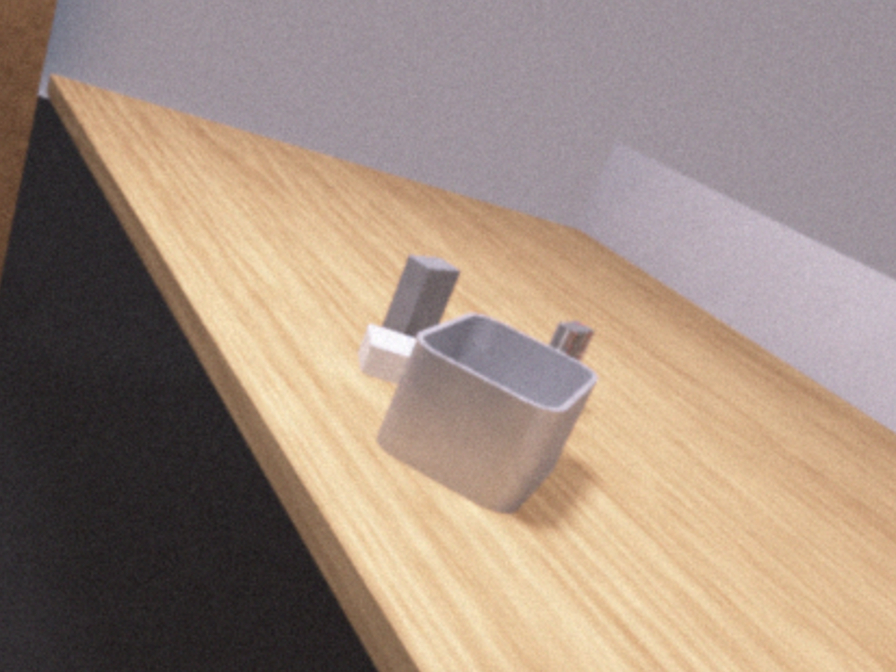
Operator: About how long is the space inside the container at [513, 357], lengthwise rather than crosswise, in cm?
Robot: 13.3
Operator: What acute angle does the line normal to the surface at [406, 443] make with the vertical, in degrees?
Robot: 90
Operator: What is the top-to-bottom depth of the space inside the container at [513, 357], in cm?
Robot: 7.7
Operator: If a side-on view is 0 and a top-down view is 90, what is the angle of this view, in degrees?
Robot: 17
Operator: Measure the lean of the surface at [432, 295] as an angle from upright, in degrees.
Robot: 1
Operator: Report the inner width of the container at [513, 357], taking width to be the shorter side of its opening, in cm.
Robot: 10.5
